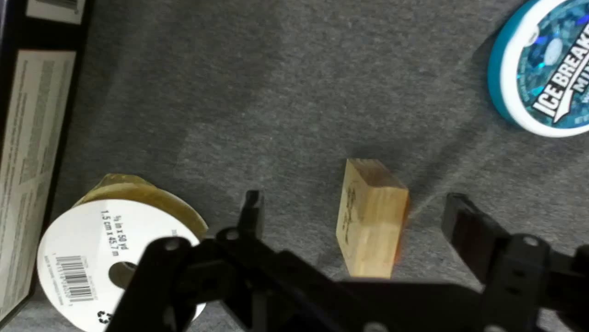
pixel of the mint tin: 547,68
